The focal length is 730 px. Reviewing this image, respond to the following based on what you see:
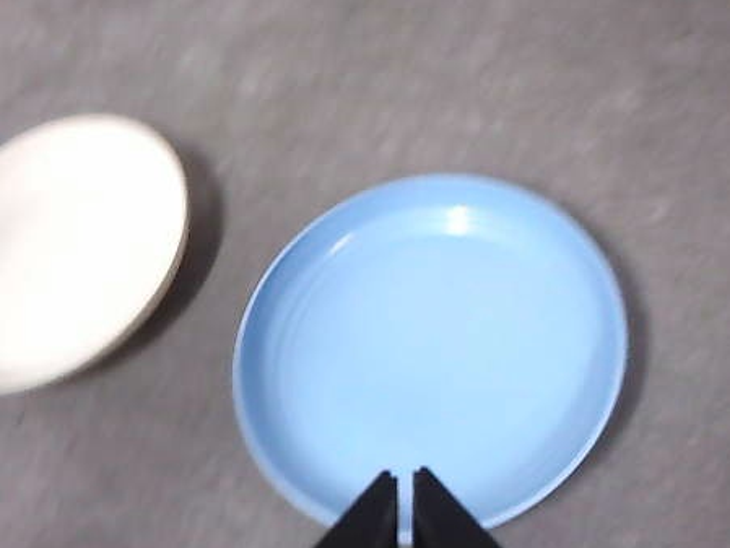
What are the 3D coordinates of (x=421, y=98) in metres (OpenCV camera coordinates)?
(0.037, -0.112, 0.474)

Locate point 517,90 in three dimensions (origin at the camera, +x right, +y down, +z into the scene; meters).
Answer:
(0.094, -0.113, 0.455)

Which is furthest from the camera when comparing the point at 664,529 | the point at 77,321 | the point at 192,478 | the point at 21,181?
the point at 21,181

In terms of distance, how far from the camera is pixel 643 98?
42.5 centimetres

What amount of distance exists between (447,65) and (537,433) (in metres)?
0.253

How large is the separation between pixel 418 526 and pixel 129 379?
1.204 feet

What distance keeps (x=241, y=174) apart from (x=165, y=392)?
0.151 metres

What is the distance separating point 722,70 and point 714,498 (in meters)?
0.245

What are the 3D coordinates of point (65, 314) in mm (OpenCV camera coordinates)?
(-184, 26, 462)

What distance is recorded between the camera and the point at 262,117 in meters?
0.507

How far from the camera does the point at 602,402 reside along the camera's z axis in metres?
0.330

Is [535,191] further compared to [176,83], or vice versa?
[176,83]

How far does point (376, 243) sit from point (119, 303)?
16.4 cm

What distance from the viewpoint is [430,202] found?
0.417 m

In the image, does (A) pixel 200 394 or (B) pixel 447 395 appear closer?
(B) pixel 447 395

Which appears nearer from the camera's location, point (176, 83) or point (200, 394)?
point (200, 394)

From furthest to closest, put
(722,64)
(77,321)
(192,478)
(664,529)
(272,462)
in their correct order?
(77,321)
(722,64)
(192,478)
(272,462)
(664,529)

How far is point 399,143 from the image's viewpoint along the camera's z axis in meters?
0.462

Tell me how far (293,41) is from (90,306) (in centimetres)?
23.1

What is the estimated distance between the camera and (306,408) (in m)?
0.383

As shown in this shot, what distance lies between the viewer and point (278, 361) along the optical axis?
398 millimetres

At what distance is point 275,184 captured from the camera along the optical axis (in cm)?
47.5

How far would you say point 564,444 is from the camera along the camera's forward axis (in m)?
0.330
